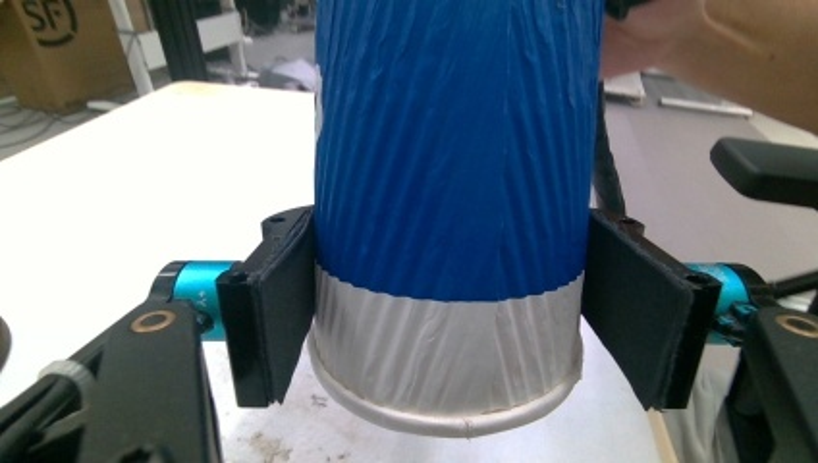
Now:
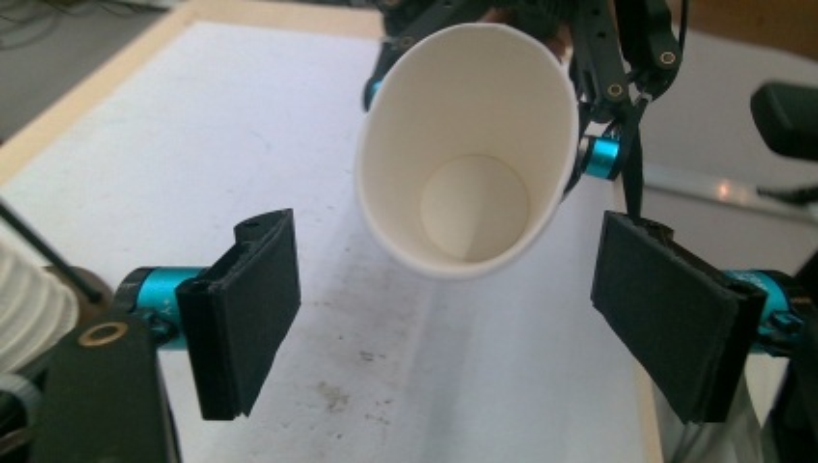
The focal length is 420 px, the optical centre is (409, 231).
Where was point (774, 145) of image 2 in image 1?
[743, 189]
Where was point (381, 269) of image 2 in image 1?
hidden
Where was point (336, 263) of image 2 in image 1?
hidden
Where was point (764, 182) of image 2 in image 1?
hidden
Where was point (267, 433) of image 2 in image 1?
out of view
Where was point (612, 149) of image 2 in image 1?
moved
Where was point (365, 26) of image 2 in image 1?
hidden
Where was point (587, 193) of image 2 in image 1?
hidden
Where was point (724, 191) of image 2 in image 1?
hidden
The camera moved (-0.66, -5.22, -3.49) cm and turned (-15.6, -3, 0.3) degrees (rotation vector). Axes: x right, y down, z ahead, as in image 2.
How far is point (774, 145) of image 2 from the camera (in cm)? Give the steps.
In image 1: (743, 189)
Lens distortion: small
Corrected for the turn = (743, 189) rotated by (15.6, 3, -0.3) degrees = (806, 60)
Parallax in y = 60 - 145 = -85 px
Pixels from centre = 60 - 231 = -171 px
Depth = (focal length * move down - pixels from centre * move ahead) / parallax = (420 * (-5.22) - (-171) * (-3.49)) / (-85) = (-2192.4 - 596.79) / (-85) = -2789.19 / (-85) = 32.8 cm
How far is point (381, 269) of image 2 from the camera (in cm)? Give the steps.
In image 1: hidden, so can't triangulate
Estimated depth ≈ 30.1 cm
